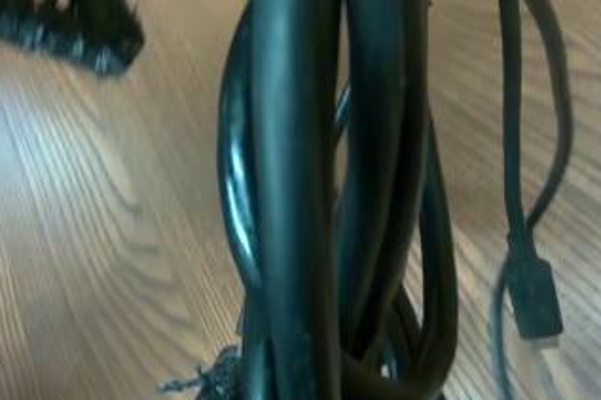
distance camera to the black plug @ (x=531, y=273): 31.7 cm.
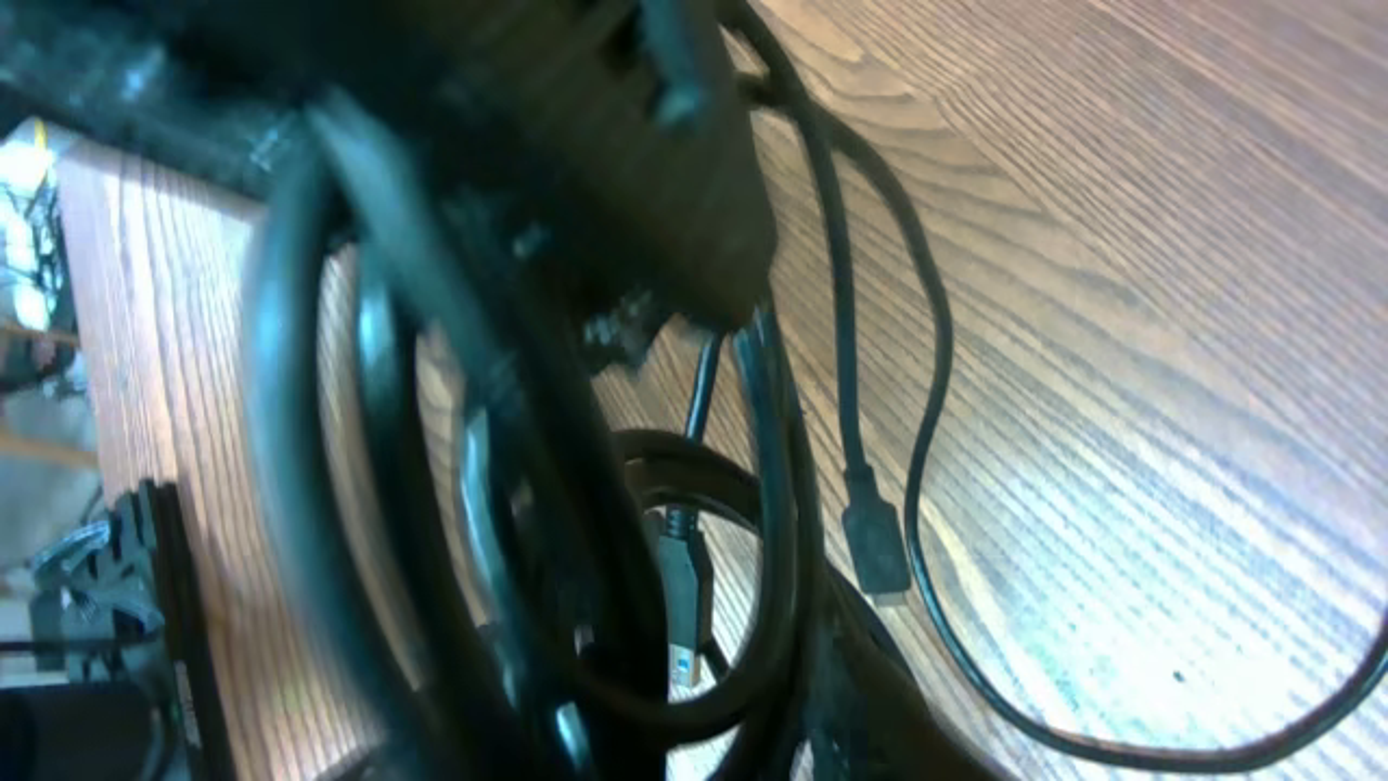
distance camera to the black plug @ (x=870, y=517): 29.8 cm.
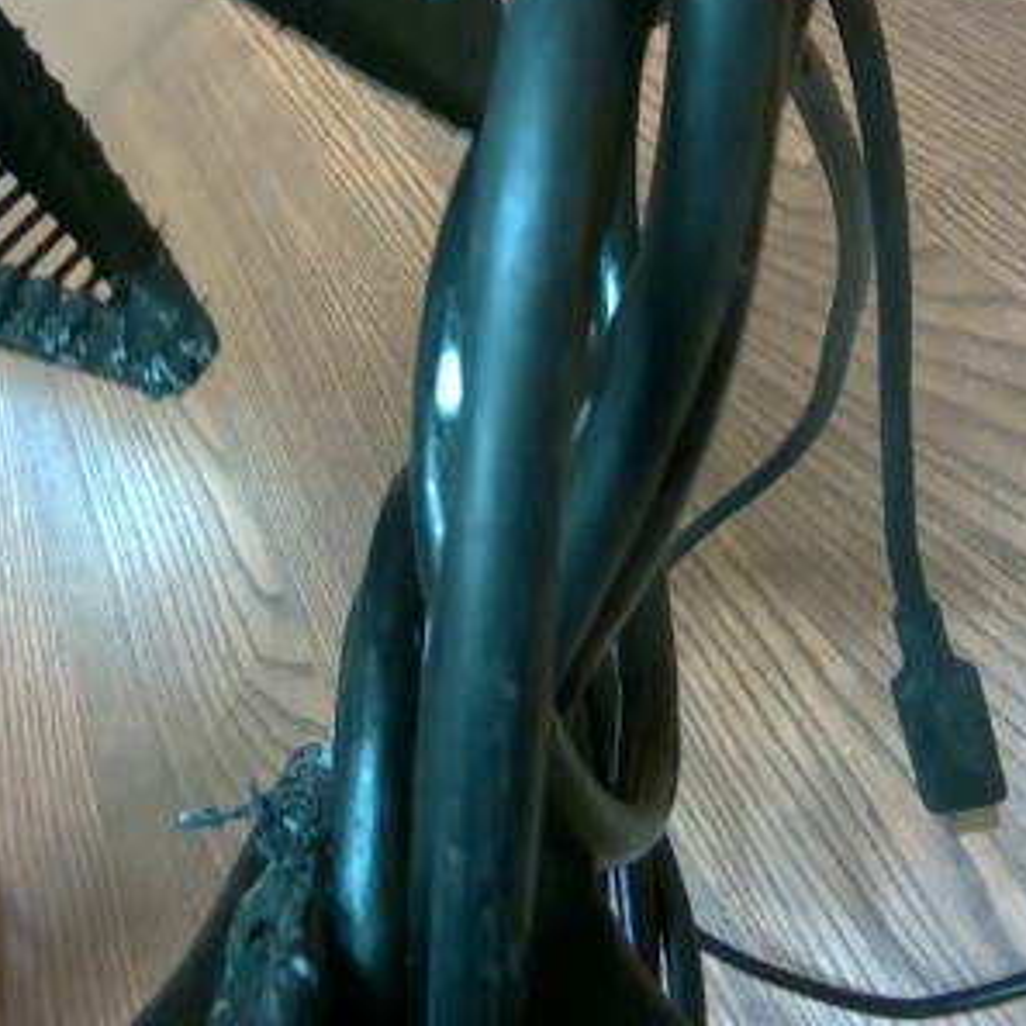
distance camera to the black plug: 32.7 cm.
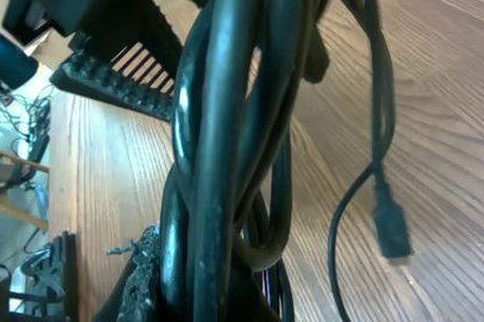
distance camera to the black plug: 33.3 cm.
